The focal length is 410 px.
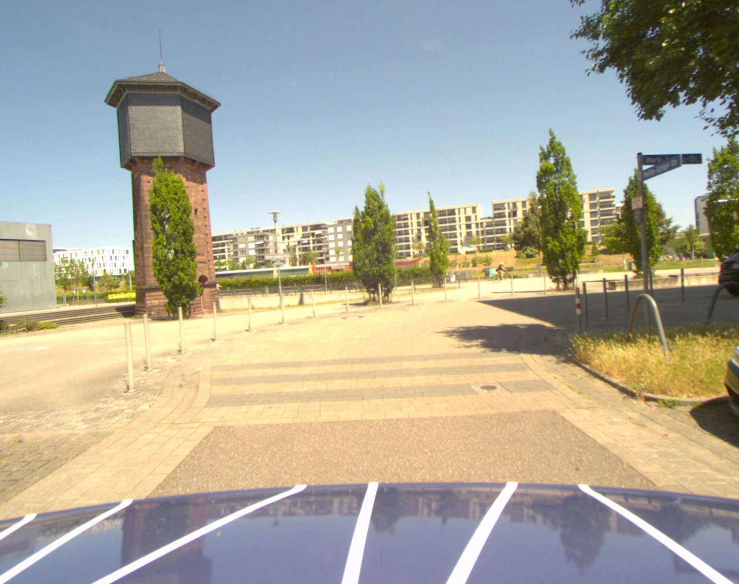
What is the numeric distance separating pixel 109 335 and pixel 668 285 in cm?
2267

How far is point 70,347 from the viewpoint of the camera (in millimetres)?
11764

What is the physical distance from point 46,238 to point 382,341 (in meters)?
44.4

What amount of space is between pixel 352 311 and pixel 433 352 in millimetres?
8885

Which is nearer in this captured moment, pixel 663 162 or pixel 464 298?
pixel 663 162

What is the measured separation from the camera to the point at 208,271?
33.2 meters

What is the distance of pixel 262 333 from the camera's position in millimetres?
12277

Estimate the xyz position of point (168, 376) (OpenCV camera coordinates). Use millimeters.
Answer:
(-3502, 1475, 7330)

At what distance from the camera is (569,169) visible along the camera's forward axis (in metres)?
18.8

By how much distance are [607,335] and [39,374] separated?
1149cm

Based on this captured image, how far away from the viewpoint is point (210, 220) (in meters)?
33.6

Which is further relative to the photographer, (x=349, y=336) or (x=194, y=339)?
(x=194, y=339)

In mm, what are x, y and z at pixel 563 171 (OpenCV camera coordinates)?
(9222, -5673, 18940)

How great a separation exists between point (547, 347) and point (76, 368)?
9520 mm

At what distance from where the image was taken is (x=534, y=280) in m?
34.2

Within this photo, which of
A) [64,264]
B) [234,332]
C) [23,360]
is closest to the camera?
[23,360]

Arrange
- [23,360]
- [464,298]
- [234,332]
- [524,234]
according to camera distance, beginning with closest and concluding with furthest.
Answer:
1. [23,360]
2. [234,332]
3. [464,298]
4. [524,234]

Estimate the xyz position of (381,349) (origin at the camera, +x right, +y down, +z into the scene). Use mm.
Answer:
(292, 1205, 8801)

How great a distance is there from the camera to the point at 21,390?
6820 millimetres

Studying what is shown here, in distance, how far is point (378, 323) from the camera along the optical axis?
12690mm

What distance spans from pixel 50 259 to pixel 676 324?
49325 mm

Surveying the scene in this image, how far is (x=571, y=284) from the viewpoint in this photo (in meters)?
19.2

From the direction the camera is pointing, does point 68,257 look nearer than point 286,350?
No
